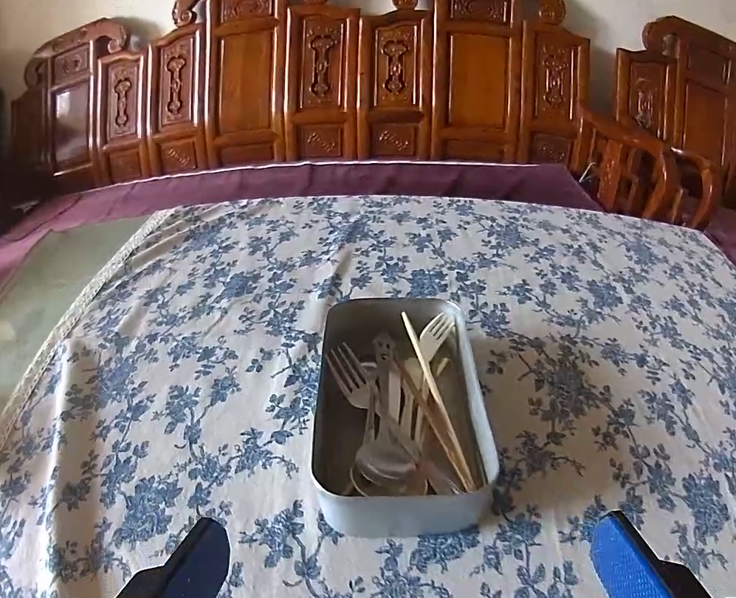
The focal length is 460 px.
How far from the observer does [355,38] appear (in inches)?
48.18

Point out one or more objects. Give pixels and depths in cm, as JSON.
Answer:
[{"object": "flowered cloth", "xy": [598, 348], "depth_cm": 44.0}, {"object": "grey metal tin", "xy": [404, 506], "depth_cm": 25.2}]

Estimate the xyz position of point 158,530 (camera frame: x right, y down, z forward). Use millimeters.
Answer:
(-163, 163, 282)

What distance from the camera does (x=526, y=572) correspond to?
0.248 meters

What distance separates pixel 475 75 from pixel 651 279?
3.085 ft

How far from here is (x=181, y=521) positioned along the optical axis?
0.289m

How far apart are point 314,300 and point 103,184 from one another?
134.7cm

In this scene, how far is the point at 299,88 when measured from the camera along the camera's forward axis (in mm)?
1290

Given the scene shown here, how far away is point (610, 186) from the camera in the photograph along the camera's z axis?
3.405ft

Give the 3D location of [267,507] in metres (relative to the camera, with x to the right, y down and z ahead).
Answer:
(-0.076, 0.148, 0.301)

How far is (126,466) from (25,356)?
0.934 ft

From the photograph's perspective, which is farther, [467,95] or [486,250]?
[467,95]

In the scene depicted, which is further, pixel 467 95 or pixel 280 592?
pixel 467 95

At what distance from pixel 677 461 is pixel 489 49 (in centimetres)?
127.5

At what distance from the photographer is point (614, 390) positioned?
0.386 meters

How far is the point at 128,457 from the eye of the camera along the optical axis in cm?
33.9

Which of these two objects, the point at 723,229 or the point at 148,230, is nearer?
the point at 148,230

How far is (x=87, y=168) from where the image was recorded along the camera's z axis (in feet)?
4.569
